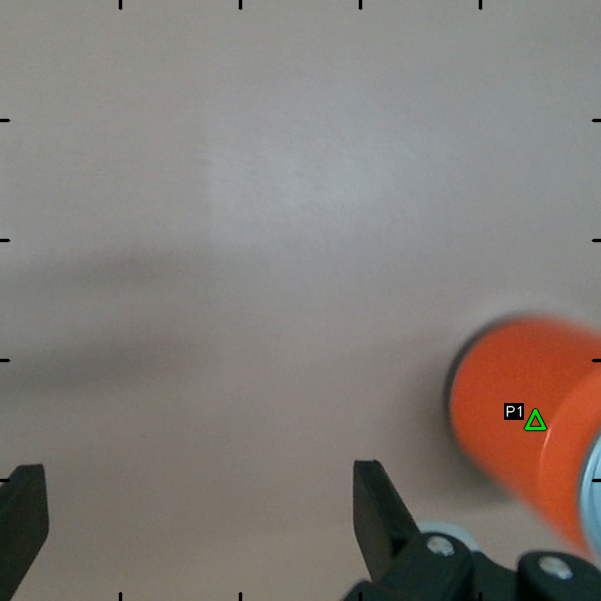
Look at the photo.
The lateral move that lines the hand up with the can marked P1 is 257mm to the right.
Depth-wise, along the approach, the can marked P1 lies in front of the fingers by 245mm.
